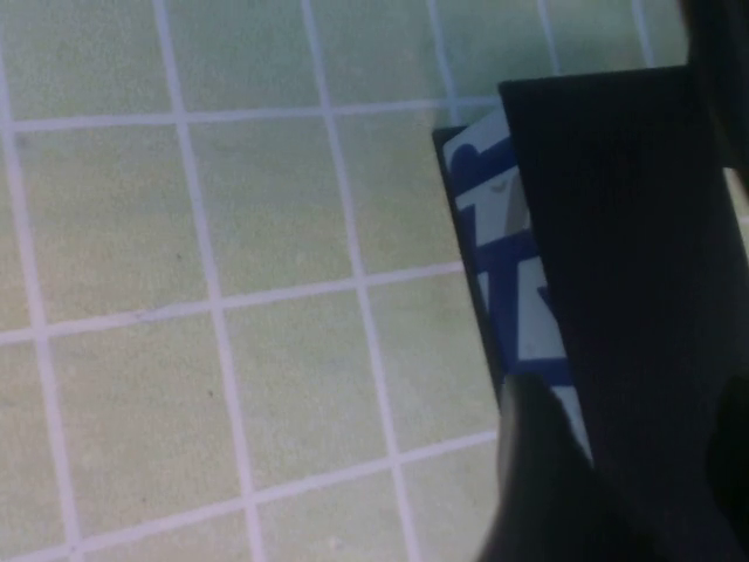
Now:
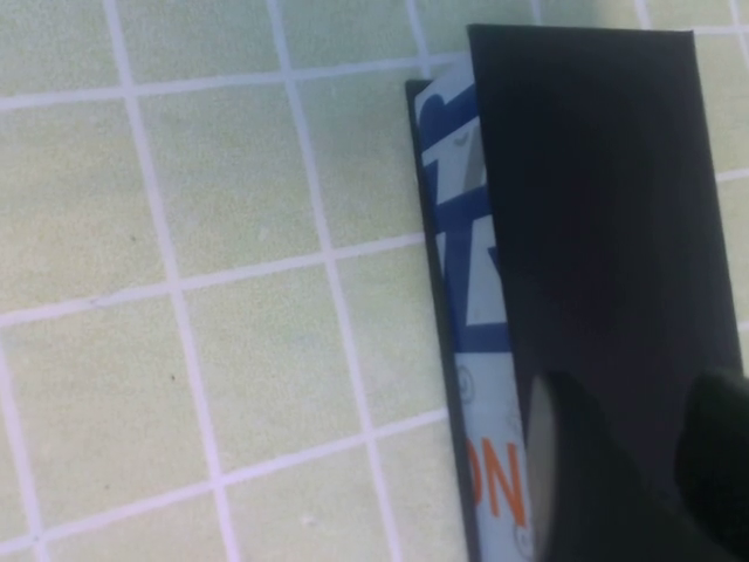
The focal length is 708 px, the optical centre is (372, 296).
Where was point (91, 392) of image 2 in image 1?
[132, 405]
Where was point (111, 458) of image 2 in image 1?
[148, 471]
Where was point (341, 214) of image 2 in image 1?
[373, 243]
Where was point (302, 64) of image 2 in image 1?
[341, 101]
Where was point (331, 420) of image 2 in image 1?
[360, 442]
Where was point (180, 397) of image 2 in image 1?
[217, 413]
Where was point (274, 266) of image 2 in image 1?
[310, 289]
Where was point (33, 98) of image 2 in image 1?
[90, 120]
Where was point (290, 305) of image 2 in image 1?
[324, 327]
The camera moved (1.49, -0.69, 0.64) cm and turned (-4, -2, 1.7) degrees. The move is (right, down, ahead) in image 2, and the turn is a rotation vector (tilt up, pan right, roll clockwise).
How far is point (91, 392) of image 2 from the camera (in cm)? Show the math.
Same point in image 1: (132, 405)
Lens distortion: small
Without the rotation = (132, 405) rotated by (4, 2, -1.7) degrees = (164, 360)
Parallax in x = 164 - 91 = 73 px
Pixels from centre = 164 - 372 = -208 px
Depth = (focal length * move right - pixels from centre * move ahead) / parallax = (708 * 1.49 - (-208) * 0.64) / 73 = (1054.92 - (-133.12)) / 73 = 1188.04 / 73 = 16.3 cm
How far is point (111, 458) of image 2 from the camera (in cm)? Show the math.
Same point in image 1: (148, 471)
Lens distortion: small
Without the rotation = (148, 471) rotated by (4, 2, -1.7) degrees = (182, 424)
Parallax in x = 182 - 111 = 71 px
Pixels from centre = 182 - 372 = -190 px
Depth = (focal length * move right - pixels from centre * move ahead) / parallax = (708 * 1.49 - (-190) * 0.64) / 71 = (1054.92 - (-121.6)) / 71 = 1176.52 / 71 = 16.6 cm
